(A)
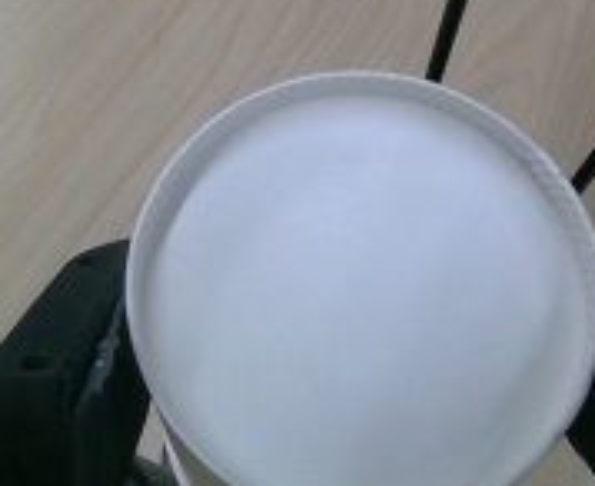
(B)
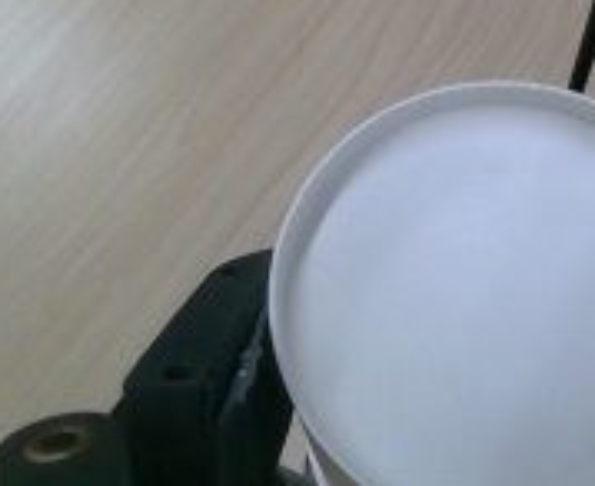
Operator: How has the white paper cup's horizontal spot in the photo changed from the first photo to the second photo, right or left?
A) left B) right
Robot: B
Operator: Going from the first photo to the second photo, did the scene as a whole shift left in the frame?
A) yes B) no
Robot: B
